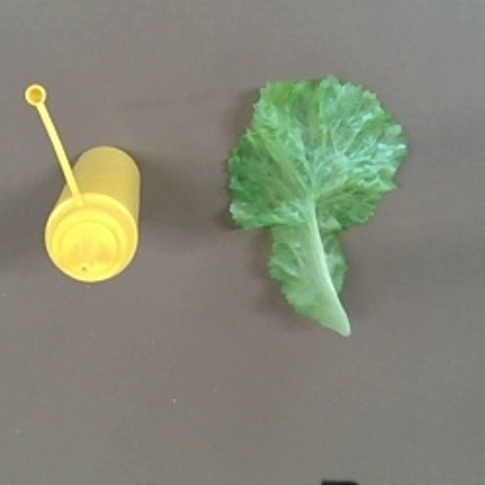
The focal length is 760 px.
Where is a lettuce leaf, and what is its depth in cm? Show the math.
Position in the image: (316, 160)
Edge pixels: (278, 280), (341, 82)
Apparent span = sqrt((341 - 278)^2 + (280 - 82)^2) = 208 px
Real span ≈ 14.0 cm
Distance from the camera = focal length * real span / apparent span = 760 * 14.0 / 208 = 51.2 cm
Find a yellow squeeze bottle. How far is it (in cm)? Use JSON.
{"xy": [92, 224], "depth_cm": 37.1}
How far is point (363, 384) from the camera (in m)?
0.565
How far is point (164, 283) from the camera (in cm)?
54.2
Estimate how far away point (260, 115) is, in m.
0.487
